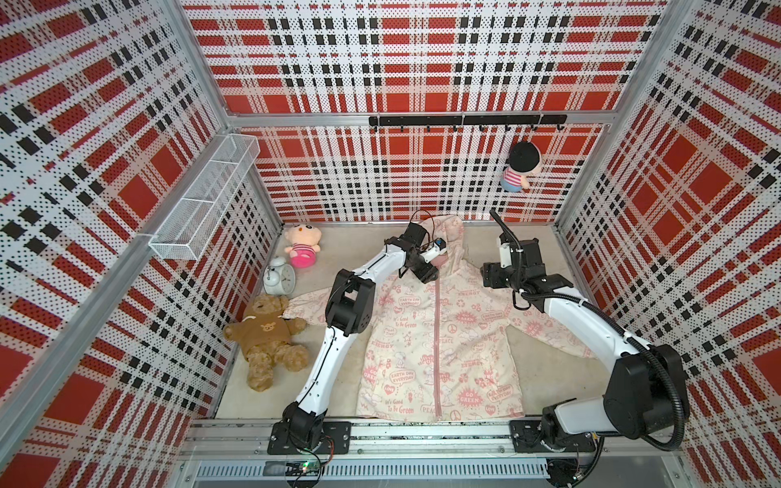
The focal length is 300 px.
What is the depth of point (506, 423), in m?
0.781
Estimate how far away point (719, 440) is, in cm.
64.7
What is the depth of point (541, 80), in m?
0.849
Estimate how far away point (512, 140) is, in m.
1.003
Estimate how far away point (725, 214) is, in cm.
62.7
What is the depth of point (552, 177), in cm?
111.7
